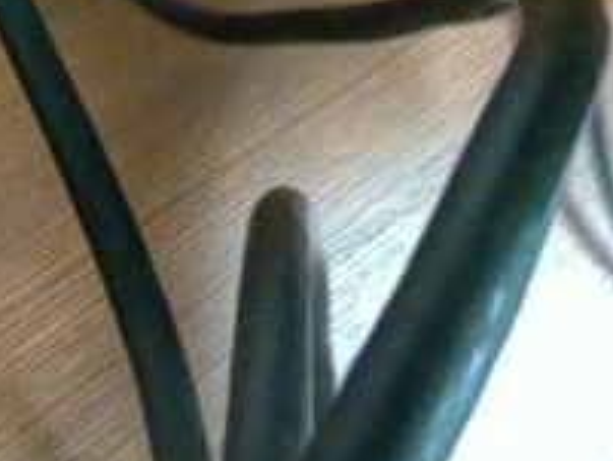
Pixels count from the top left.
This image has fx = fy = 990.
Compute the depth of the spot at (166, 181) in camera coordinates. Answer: 26.2 cm.
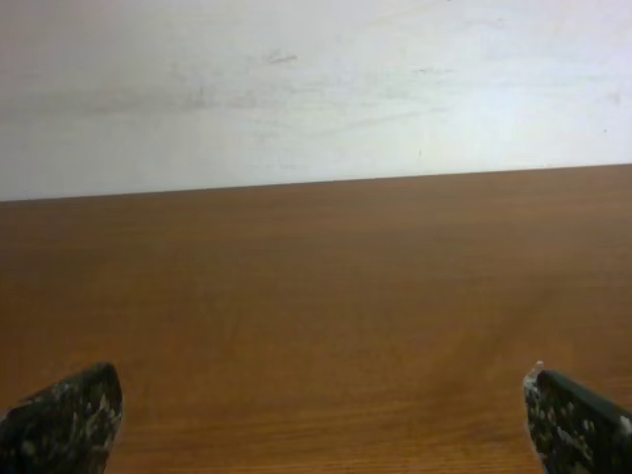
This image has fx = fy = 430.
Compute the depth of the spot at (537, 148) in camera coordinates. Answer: 59.5 cm.
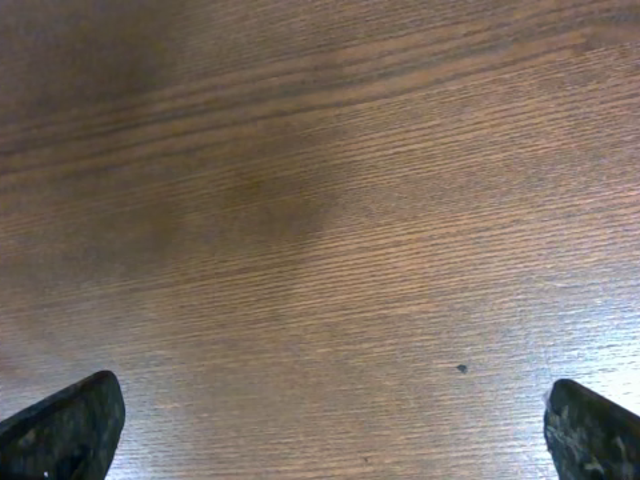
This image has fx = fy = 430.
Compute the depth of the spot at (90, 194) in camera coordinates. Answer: 24.4 cm.
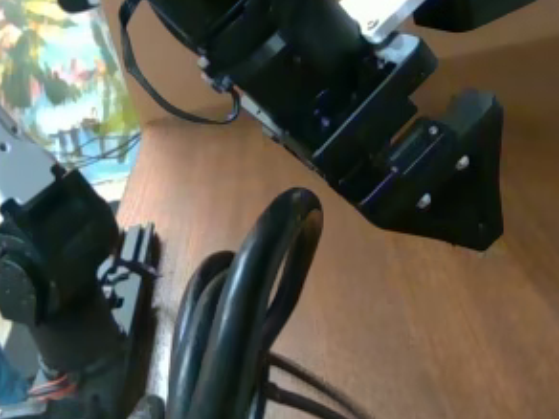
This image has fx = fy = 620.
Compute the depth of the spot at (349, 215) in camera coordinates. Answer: 62.8 cm.
